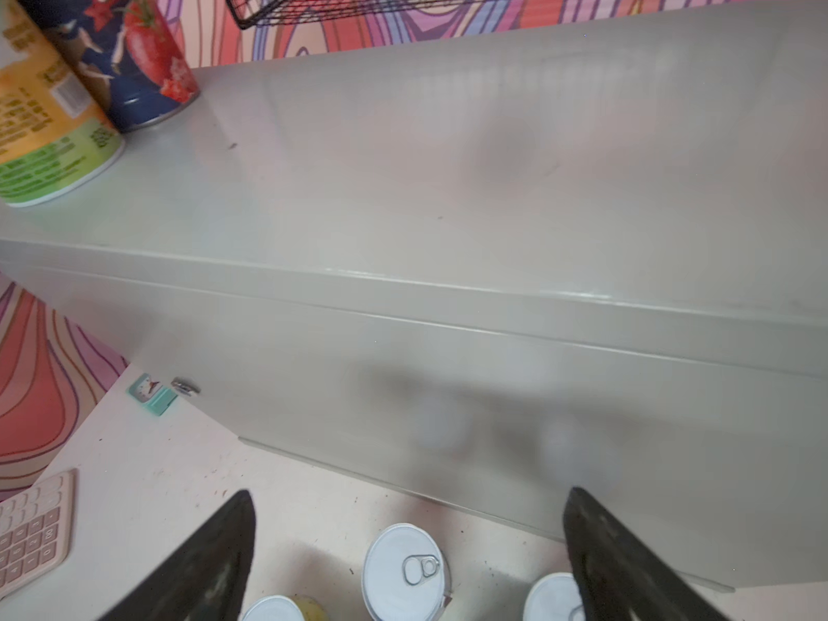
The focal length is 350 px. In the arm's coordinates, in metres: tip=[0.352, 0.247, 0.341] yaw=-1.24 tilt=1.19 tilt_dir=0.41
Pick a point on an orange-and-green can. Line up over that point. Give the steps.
Orange-and-green can: at (15, 115)
Spot straight below the gripper: (463, 595)
Offset right in the image ≈ -0.184 m
Offset up in the image ≈ 0.164 m
Image right, in the arm's axes = (cos(yaw), sin(yaw)) = (cos(-1.24), sin(-1.24)) = (0.325, -0.946)
Image up, in the arm's axes = (-sin(yaw), cos(yaw)) = (0.946, 0.325)
Move = offset right × image right + offset up × image up = -0.184 × (0.325, -0.946) + 0.164 × (0.946, 0.325) = (0.095, 0.227) m
Goal = tip + move = (0.352, 0.247) + (0.095, 0.227) = (0.447, 0.474) m
Length of the move = √(0.095² + 0.227²) = 0.246 m
Lined up to begin with (within 0.02 m)? 0.246 ≥ 0.02, so no
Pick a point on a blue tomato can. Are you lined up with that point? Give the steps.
Blue tomato can: at (111, 37)
Spot straight below the gripper: (463, 595)
Offset right in the image ≈ -0.160 m
Offset up in the image ≈ 0.232 m
Image right, in the arm's axes = (cos(yaw), sin(yaw)) = (cos(-1.24), sin(-1.24)) = (0.325, -0.946)
Image up, in the arm's axes = (-sin(yaw), cos(yaw)) = (0.946, 0.325)
Move = offset right × image right + offset up × image up = -0.160 × (0.325, -0.946) + 0.232 × (0.946, 0.325) = (0.167, 0.227) m
Goal = tip + move = (0.352, 0.247) + (0.167, 0.227) = (0.519, 0.474) m
Length of the move = √(0.167² + 0.227²) = 0.282 m
Lined up (within 0.02 m)? 0.282 ≥ 0.02, so no
